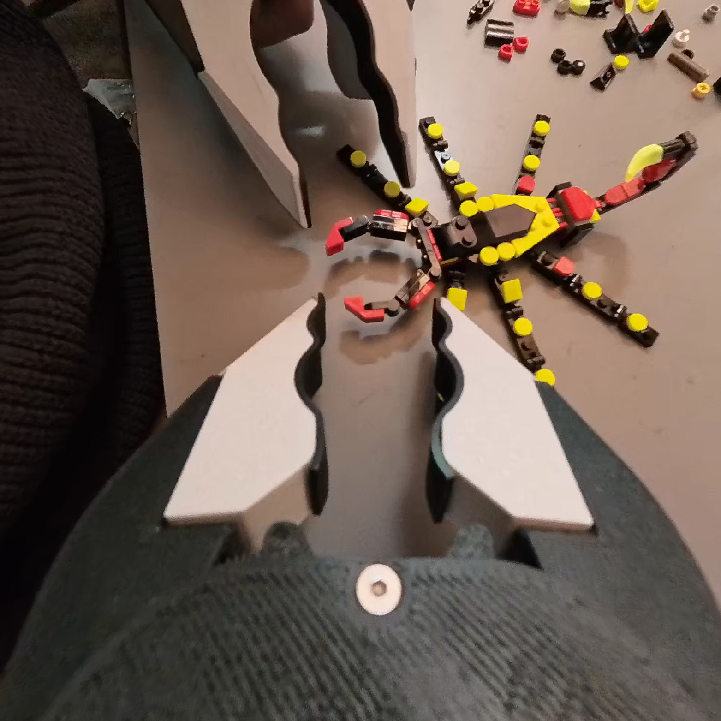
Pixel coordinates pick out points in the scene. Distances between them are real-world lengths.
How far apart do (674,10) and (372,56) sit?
234 millimetres

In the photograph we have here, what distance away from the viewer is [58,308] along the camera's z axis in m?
0.154

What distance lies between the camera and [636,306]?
169 mm

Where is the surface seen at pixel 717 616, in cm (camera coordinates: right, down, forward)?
(5.0, 3.5, 5.1)

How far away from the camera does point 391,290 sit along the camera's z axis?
0.172 metres

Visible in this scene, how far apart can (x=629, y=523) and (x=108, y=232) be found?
8.69 inches

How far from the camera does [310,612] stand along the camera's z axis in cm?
5.1

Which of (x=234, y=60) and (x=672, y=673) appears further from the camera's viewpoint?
(x=234, y=60)

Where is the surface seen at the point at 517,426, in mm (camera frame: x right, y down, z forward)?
(34, 13, 79)

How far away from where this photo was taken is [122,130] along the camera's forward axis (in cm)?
20.9

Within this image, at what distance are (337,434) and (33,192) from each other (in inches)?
6.27

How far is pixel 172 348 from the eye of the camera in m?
0.167

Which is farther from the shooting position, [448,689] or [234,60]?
[234,60]

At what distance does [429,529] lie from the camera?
0.151 metres

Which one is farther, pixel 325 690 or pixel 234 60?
pixel 234 60

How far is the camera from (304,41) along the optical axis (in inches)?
8.04

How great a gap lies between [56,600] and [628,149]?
0.903ft

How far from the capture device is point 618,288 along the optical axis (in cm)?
17.1

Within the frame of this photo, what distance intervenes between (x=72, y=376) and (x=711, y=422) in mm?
270

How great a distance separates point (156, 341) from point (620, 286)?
226mm

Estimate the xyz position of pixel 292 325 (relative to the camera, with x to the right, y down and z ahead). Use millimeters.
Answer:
(-20, -11, 113)
